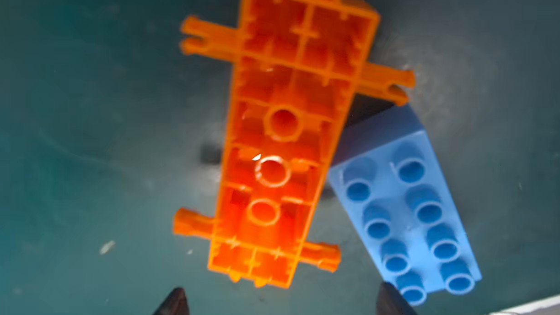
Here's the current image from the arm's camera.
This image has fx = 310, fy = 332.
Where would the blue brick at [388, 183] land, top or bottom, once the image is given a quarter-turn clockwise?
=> bottom
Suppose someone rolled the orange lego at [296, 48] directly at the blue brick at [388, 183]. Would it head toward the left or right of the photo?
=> right
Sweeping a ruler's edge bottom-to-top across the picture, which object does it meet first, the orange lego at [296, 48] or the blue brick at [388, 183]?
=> the blue brick
